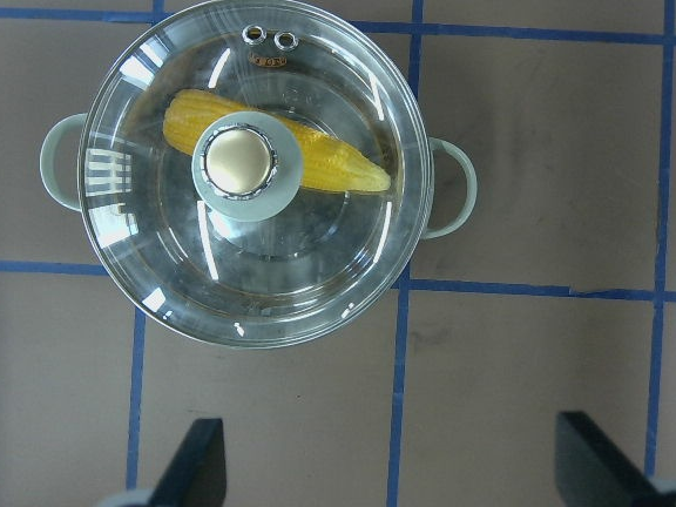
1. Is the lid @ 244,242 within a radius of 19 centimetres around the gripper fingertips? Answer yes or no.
No
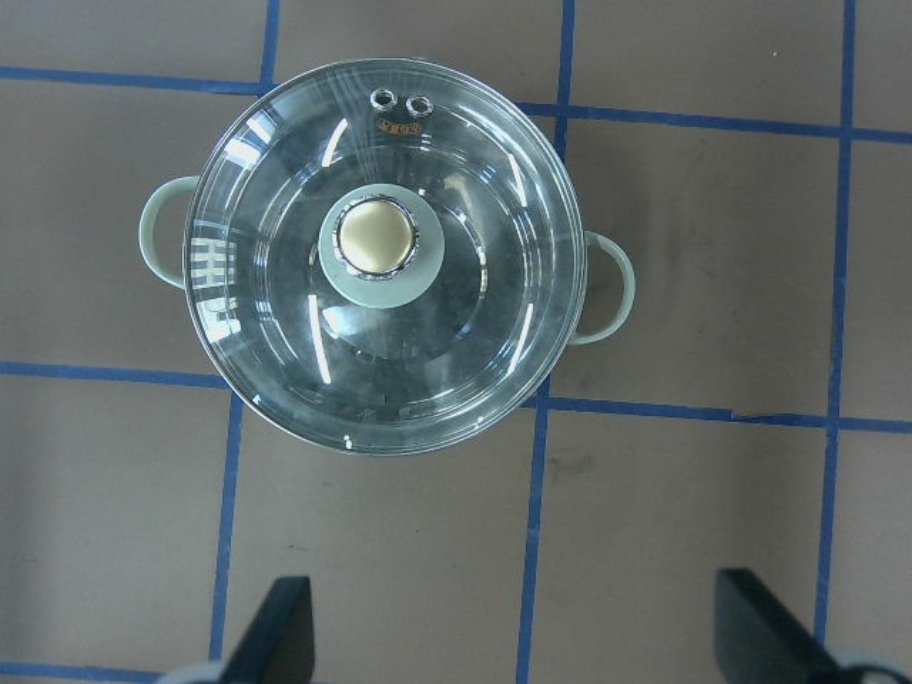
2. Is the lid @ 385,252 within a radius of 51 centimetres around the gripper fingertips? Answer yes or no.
Yes
